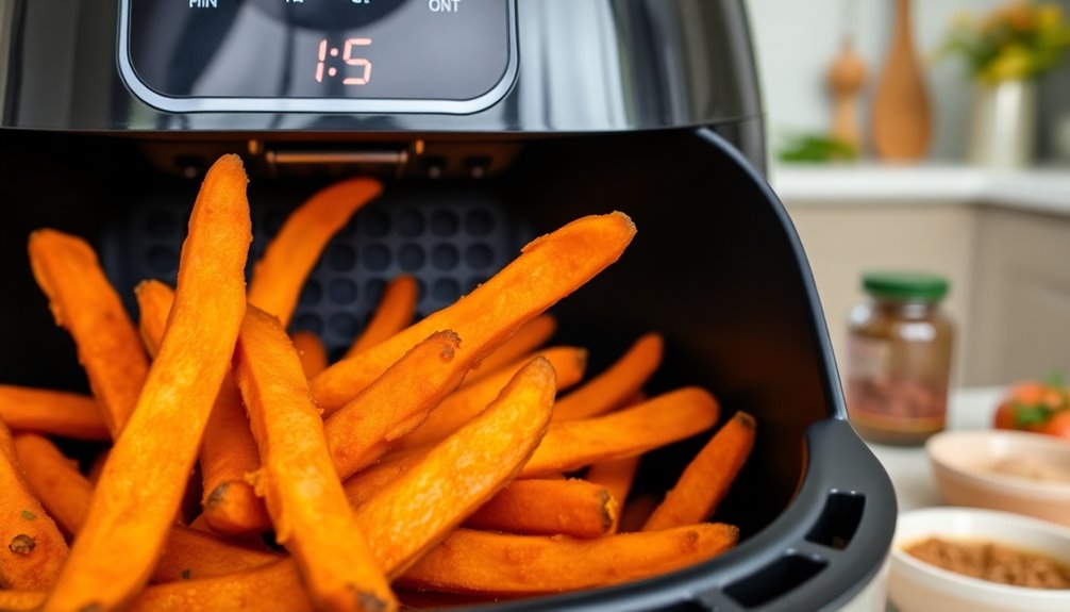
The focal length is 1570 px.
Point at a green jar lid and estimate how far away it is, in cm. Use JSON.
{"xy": [905, 284], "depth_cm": 107.0}
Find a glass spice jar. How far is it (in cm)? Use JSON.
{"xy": [899, 358], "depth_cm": 109.8}
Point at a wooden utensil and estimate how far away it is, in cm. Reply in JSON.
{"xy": [847, 93], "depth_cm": 216.7}
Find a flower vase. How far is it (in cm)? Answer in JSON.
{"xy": [1003, 125], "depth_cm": 203.4}
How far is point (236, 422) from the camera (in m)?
0.666
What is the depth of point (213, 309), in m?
0.646
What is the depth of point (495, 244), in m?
0.839
